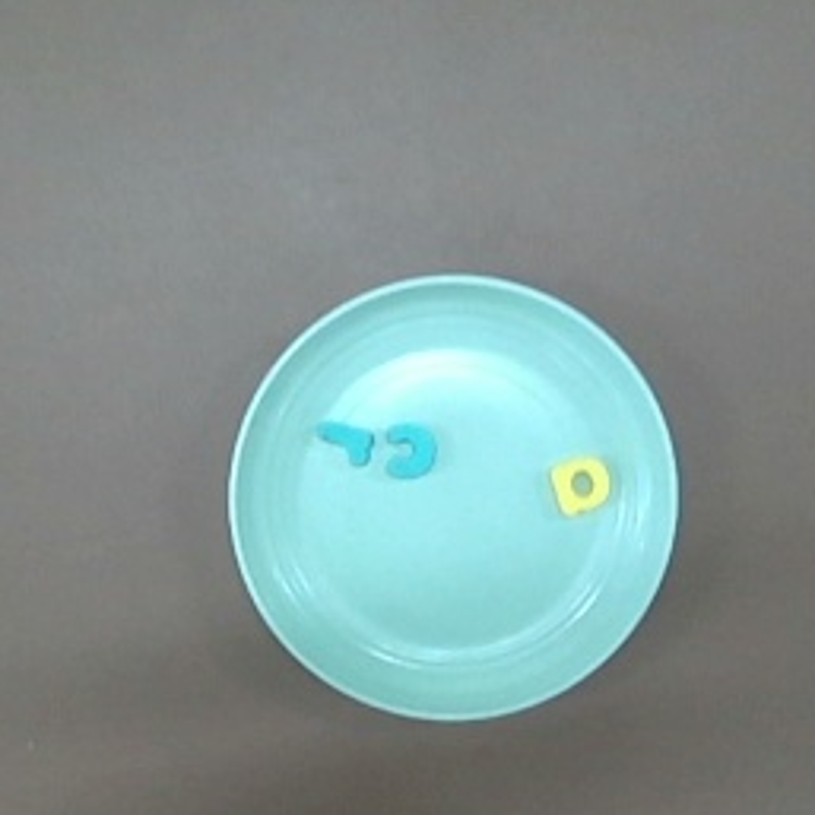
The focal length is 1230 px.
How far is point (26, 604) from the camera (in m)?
0.572
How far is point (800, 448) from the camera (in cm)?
56.3
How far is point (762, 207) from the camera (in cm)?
54.7
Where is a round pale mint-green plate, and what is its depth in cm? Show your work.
Pixel: (442, 556)
Edge pixels: (229, 497), (677, 497)
Apparent span = 677 − 229 = 448 px
Real span ≈ 19.6 cm
Distance from the camera = focal length × real span ÷ apparent span = 1230 × 19.6 ÷ 448 = 53.8 cm
